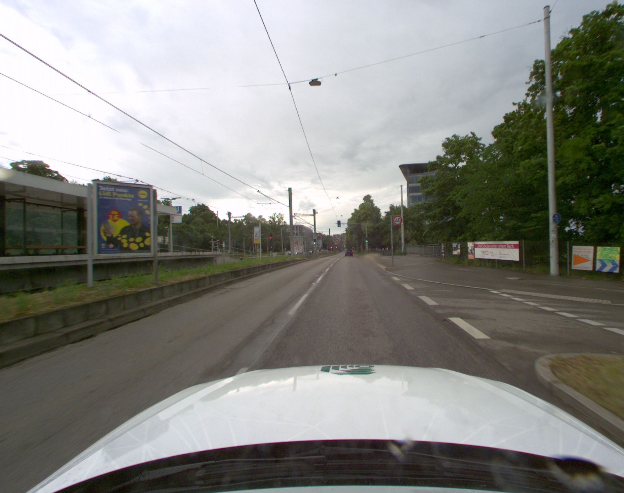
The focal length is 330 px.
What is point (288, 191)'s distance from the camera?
3336 centimetres

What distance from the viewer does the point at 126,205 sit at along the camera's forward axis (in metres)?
8.95

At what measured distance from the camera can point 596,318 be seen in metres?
6.25

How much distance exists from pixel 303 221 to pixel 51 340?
166ft

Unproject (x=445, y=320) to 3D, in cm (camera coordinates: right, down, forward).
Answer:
(267, 146, 628)

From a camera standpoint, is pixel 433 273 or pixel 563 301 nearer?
pixel 563 301

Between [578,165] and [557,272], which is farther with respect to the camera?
[557,272]

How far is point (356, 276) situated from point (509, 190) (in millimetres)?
10090

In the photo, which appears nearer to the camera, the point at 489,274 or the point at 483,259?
the point at 489,274

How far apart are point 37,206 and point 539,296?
1914 cm

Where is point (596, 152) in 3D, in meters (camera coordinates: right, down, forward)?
(12.11, -3.95, 12.67)

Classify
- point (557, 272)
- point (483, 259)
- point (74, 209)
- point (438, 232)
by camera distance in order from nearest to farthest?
point (557, 272) < point (74, 209) < point (483, 259) < point (438, 232)

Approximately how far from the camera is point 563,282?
1149cm

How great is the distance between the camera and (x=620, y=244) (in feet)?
38.9

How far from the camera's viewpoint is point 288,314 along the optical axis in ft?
23.9

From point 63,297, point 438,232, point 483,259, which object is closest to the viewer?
point 63,297

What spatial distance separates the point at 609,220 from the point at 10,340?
18.0 m

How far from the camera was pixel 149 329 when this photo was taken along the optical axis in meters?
6.57

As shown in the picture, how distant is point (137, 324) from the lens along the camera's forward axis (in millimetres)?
6984

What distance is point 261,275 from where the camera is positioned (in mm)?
17518

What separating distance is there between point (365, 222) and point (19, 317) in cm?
5496

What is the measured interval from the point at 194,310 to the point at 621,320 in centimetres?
938

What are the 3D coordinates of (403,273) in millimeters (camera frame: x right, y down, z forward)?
(4792, 1365, 16439)
